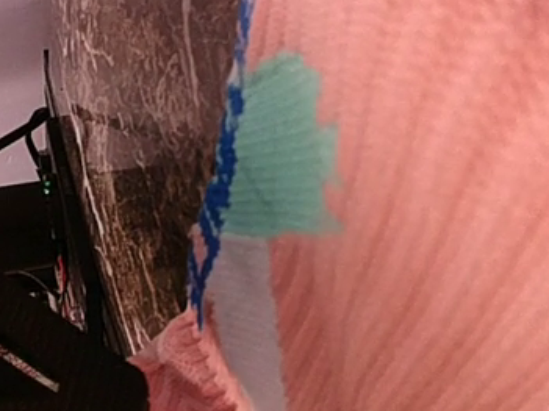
Q: What distance separates the surface at (282,172) from the camera? No need to be exact.
A: 71 millimetres
Q: Depth reading at the surface at (113,13)? No need to be exact.
A: 181 millimetres
Q: Depth-wise, the surface at (25,83) or the surface at (327,171): which comes first?
A: The surface at (327,171)
Q: Taking depth into account, what's the distance between the surface at (25,194) and the surface at (113,13)? No need to be exact.
A: 203 millimetres
Q: Which is the far one, the surface at (321,335) or the surface at (25,194)?
A: The surface at (25,194)
Q: Depth to the surface at (14,160), please. No need to be exact.
A: 541 millimetres
Q: I'd like to know the distance between the surface at (282,172) and the surface at (327,171). No need to be exact.
A: 10 millimetres
